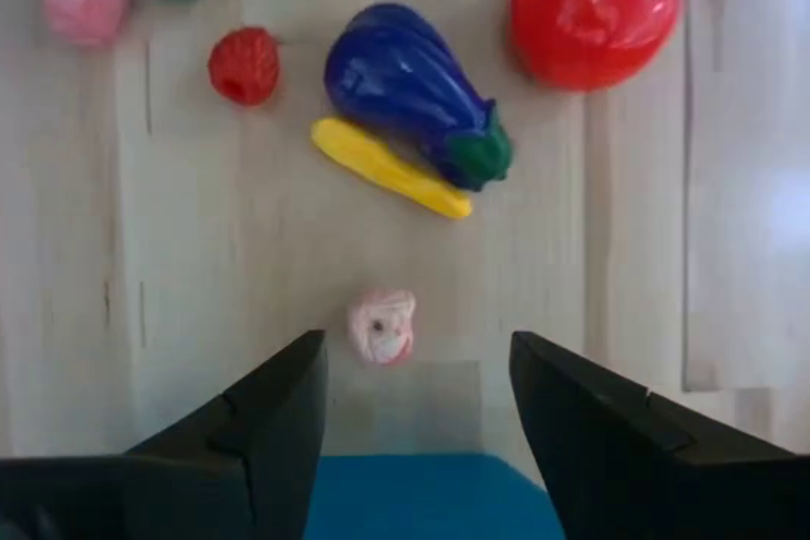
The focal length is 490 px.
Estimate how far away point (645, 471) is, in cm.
6.5
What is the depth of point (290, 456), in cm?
7.5
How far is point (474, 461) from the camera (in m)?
0.190
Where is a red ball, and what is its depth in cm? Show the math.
Pixel: (587, 42)
Opposite edges: (513, 45), (660, 45)
Size in the image = 660 - 513 = 147 px
Physical size ~ 4.8 cm
Distance from the camera = focal length * physical size / size in the image = 490 * 4.8 / 147 = 16.0 cm
